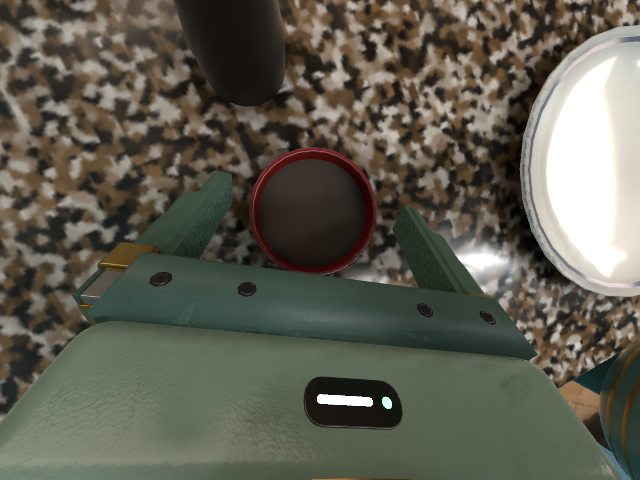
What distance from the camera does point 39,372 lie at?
155mm

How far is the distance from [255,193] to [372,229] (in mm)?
79

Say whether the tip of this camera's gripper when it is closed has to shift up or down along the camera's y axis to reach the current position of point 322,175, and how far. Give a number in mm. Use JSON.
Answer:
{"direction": "up", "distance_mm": 21}

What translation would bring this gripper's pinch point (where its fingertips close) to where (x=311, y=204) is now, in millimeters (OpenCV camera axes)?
(-5, -1, 8)

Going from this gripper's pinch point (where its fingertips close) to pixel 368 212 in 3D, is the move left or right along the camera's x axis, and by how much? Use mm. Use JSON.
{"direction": "right", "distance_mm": 35}

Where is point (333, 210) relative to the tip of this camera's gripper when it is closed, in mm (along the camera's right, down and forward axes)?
(10, 3, 11)

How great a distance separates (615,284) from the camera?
19.5cm

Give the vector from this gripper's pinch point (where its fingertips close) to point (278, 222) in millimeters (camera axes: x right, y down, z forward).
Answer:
(-28, 12, 6)

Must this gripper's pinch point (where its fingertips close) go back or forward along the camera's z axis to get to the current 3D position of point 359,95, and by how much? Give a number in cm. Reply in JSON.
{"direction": "forward", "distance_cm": 2.2}

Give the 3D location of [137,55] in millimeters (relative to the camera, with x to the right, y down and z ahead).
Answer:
(-121, -123, 151)

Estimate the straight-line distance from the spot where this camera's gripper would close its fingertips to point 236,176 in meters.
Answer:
0.07

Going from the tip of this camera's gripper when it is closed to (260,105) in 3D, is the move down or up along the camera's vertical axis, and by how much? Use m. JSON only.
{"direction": "up", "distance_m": 0.073}

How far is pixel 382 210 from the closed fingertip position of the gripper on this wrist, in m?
0.06

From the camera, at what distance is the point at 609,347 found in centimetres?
21.9

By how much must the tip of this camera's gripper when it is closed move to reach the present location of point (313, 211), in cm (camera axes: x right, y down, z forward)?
(-0.4, 0.4, 0.9)

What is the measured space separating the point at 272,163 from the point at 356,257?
0.266 feet

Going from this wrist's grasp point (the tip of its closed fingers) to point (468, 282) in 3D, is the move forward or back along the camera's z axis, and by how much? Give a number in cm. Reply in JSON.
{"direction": "back", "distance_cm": 5.0}

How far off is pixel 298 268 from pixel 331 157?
77 millimetres

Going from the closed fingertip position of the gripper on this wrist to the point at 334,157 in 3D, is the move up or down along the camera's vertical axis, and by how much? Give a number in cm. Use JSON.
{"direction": "up", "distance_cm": 3.0}

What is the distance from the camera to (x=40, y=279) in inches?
5.98
